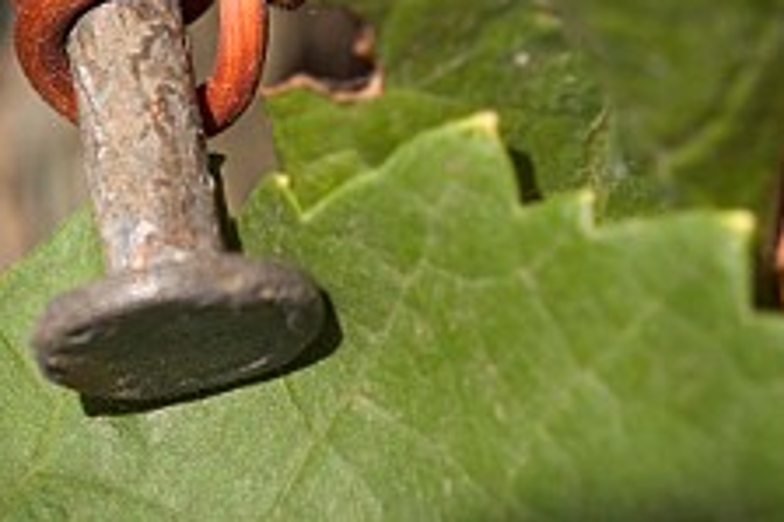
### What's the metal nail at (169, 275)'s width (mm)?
10

